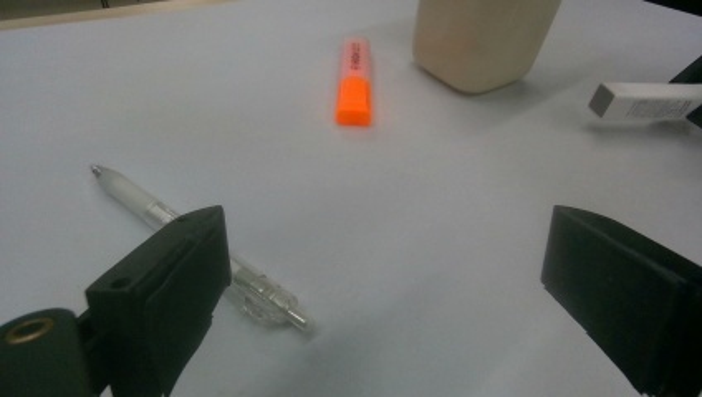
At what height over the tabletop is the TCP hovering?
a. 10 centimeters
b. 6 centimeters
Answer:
b.
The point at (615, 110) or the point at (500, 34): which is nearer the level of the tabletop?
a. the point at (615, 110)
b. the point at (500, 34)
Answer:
a.
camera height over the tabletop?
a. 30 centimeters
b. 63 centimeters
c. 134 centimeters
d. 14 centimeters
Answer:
d.
